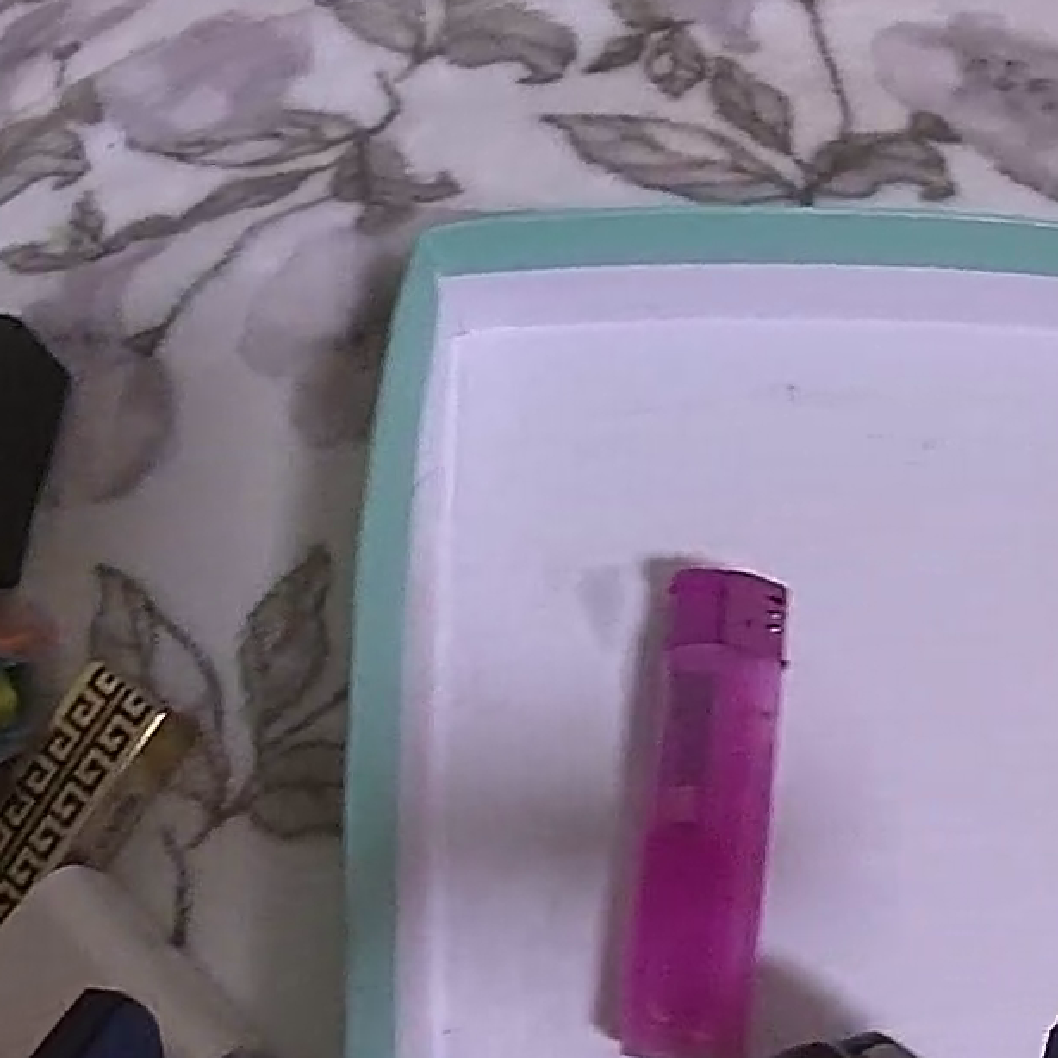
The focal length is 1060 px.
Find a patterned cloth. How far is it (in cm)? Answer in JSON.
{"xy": [166, 116], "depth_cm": 23.3}
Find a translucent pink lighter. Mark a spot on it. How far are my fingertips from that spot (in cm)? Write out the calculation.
Where the fingertips would meet: at (601, 979), depth ~ 12.9 cm
Translucent pink lighter: at (722, 652), depth ~ 17.3 cm
Forward = object depth - fingertip depth = 17.3 - 12.9 = 4.4 cm
Right of the fingertips ~ 2.0 cm
Down from the fingertips ~ -4.2 cm
Distance = sqrt(forward**2 + right**2 + down**2) = sqrt(4.4**2 + 2.0**2 + (-4.2)**2) = 6.4 cm
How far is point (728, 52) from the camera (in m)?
0.233
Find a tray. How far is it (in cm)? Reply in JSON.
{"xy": [1048, 481], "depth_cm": 19.1}
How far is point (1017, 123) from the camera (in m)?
0.225
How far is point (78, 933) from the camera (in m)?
0.152
